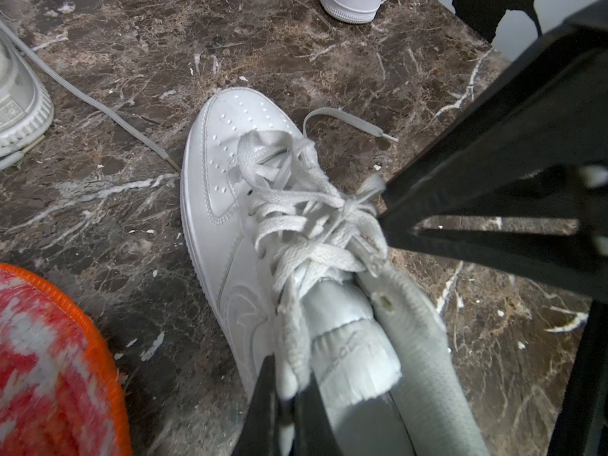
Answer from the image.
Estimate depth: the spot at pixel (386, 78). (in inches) 12.2 in
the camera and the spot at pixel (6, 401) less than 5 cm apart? No
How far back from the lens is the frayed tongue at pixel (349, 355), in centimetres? 9.9 cm
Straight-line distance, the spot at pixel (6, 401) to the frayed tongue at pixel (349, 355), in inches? 7.1 in
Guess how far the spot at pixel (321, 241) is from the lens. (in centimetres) 9.9 cm
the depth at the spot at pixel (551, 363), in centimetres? 23.8 cm
